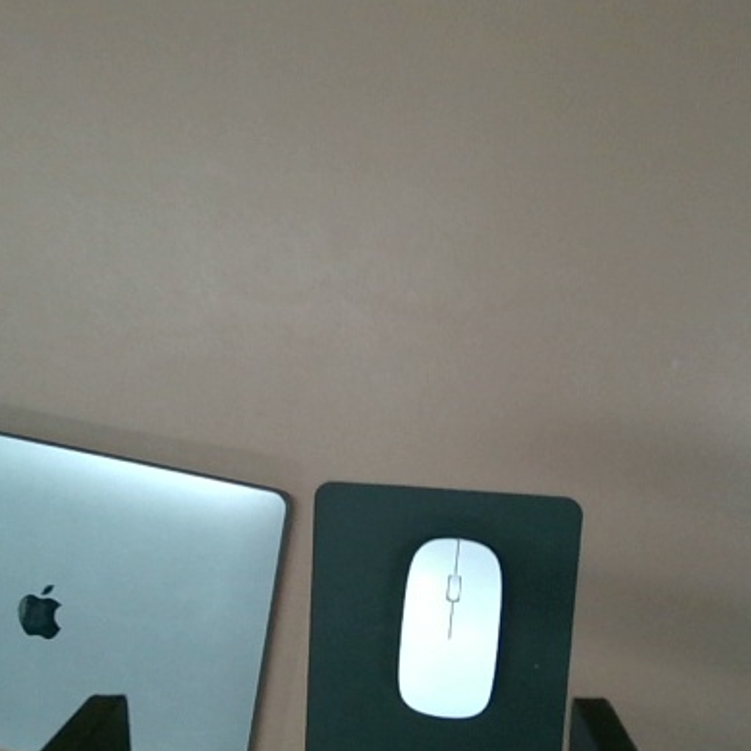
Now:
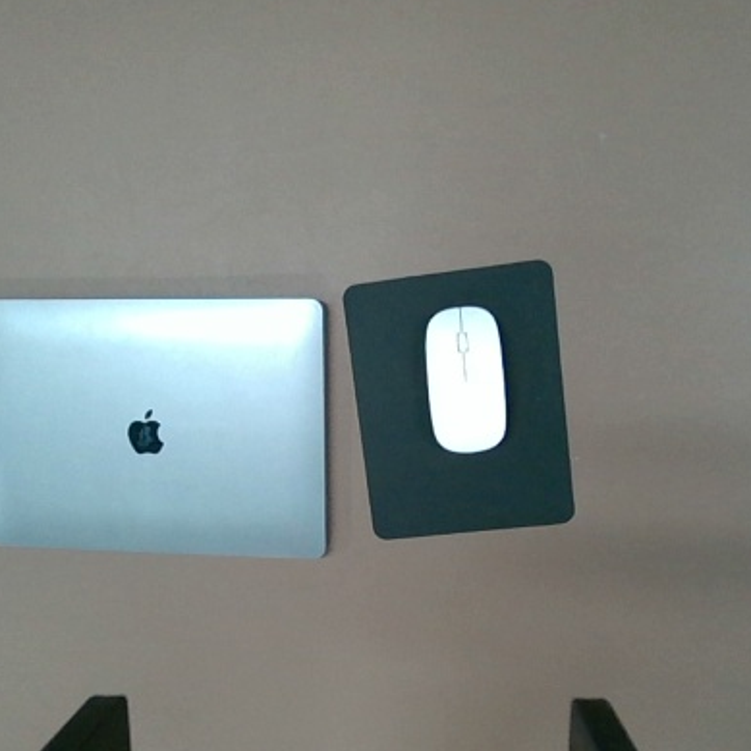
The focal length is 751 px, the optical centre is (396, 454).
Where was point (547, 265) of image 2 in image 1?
[577, 507]
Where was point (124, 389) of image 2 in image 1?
[22, 552]
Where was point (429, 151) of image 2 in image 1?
[454, 338]
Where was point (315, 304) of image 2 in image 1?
[278, 498]
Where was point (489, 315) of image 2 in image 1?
[494, 559]
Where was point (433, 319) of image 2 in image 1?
[423, 548]
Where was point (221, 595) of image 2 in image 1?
out of view
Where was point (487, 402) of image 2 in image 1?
[470, 668]
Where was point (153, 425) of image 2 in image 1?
[51, 604]
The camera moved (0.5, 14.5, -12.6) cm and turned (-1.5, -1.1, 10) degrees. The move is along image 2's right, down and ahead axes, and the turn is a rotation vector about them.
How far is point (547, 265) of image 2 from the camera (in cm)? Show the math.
In image 1: (577, 507)
Lens distortion: small
Corrected for the turn = (577, 507) rotated by (1.5, 1.1, -10) degrees = (597, 454)
Parallax in y = 454 - 265 = 189 px
Pixels from centre = 454 - 454 = 0 px
Depth = (focal length × move down - pixels from centre × move ahead) / parallax = (751 × 14.5 - 0 × (-12.6)) / 189 = (10889.5 - 0) / 189 = 10889.5 / 189 = 57.6 cm
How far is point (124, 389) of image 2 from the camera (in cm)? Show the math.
In image 1: (22, 552)
Lens distortion: small
Corrected for the turn = (22, 552) rotated by (1.5, 1.1, -10) degrees = (62, 593)
Parallax in y = 593 - 389 = 204 px
Pixels from centre = 593 - 454 = 139 px
Depth = (focal length × move down - pixels from centre × move ahead) / parallax = (751 × 14.5 - 139 × (-12.6)) / 204 = (10889.5 - (-1751.4)) / 204 = 12640.9 / 204 = 62.0 cm
